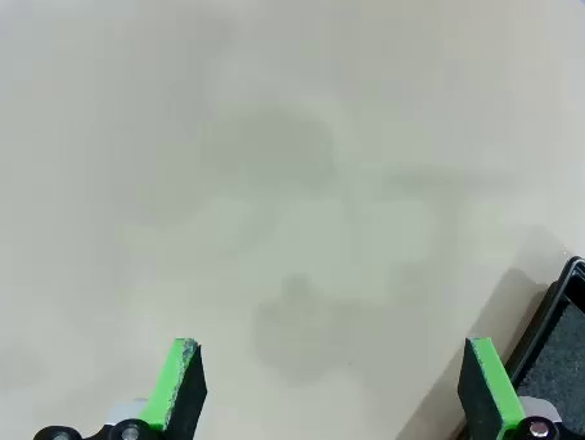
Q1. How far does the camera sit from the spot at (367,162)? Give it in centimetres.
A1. About 26.9 centimetres from the camera.

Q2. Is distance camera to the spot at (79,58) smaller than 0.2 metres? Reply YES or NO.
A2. NO

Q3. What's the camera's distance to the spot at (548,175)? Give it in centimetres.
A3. Maybe 28.1 centimetres.

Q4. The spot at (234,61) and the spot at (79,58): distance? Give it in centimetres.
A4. Close to 10.0 centimetres.

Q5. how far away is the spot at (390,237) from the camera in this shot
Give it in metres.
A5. Estimated at 0.264 metres.

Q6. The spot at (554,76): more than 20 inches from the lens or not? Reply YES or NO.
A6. NO

